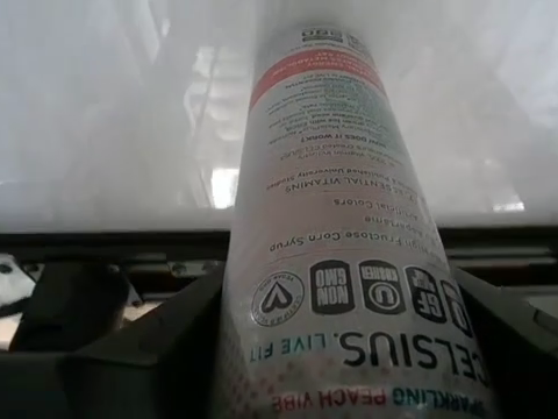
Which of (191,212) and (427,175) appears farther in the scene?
(191,212)

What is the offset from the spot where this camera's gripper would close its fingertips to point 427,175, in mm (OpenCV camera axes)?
(72, -40, 105)

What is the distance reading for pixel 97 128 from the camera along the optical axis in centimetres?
18.9

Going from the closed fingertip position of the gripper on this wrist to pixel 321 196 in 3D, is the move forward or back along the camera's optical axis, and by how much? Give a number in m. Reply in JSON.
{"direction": "back", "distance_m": 0.032}

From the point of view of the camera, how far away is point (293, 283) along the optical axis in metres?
0.066

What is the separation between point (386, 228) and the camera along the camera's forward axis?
7.3cm

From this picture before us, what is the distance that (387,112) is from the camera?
10.9 cm

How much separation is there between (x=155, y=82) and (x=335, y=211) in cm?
13.2

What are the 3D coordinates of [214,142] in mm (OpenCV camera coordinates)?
(-33, -35, 197)

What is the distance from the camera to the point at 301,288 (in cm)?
6.5

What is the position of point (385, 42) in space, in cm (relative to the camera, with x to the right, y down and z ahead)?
(4.5, -7.1, 15.8)

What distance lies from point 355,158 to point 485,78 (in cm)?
12.6

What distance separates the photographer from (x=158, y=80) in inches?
6.74

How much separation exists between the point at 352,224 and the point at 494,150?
17.0cm

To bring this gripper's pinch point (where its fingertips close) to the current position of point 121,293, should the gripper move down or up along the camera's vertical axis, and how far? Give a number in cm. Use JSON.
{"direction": "down", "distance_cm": 3.9}

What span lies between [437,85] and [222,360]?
0.159 metres

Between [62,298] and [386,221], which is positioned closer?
[386,221]

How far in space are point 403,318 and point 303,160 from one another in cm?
4.1

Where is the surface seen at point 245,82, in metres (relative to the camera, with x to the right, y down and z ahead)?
(-0.015, -0.058, 0.172)

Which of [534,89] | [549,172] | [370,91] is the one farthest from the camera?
[549,172]

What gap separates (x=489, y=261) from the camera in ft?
0.831

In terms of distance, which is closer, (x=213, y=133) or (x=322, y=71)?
(x=322, y=71)

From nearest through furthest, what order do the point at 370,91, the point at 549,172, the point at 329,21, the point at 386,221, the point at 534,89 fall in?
1. the point at 386,221
2. the point at 370,91
3. the point at 329,21
4. the point at 534,89
5. the point at 549,172

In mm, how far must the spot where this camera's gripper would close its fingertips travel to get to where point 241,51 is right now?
106

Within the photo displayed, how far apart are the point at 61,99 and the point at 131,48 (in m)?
0.046

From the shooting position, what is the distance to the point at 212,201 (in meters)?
0.229

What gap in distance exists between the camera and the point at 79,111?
0.182m
